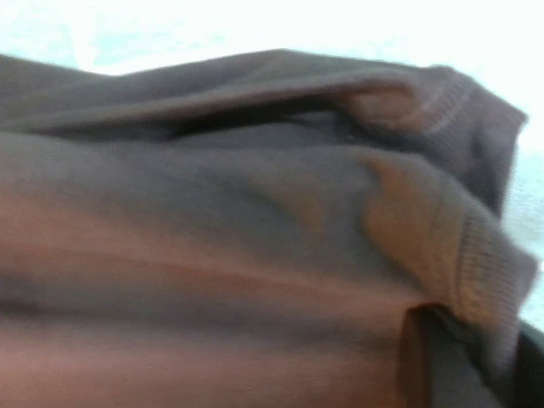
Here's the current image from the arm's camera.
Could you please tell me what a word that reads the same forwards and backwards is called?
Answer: A palindrome.
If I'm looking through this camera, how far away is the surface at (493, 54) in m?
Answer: 0.143 m
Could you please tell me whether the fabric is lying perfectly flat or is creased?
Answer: The fabric is creased, with several soft folds running along it.
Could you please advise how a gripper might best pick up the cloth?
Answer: Pinch a raised fold or the thicker stitched edge gently, then lift slowly so that it doesn't slip.
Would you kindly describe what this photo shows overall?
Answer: A close-up, slightly blurry view shows a piece of dark brownish-grey cloth, possibly a garment, with stitching or a ribbed band near its right end. It is bunched into soft folds, and the background behind it is very bright and pale.
